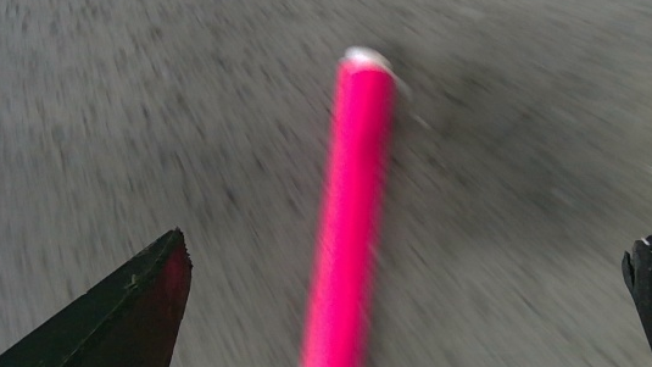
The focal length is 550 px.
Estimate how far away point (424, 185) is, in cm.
16.6
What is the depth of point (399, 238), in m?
0.163
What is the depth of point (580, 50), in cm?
17.2
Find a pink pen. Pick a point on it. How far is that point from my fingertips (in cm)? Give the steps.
Where the fingertips would meet: at (406, 251), depth ≈ 10.0 cm
Pink pen: at (344, 254), depth ≈ 16.0 cm
Forward = object depth - fingertip depth = 16.0 - 10.0 = 6.0 cm
Right of the fingertips ≈ -1.3 cm
Down from the fingertips ≈ 1.4 cm
Distance = √(forward² + right² + down²) = √(6.0² + (-1.3)² + 1.4²) = 6.3 cm
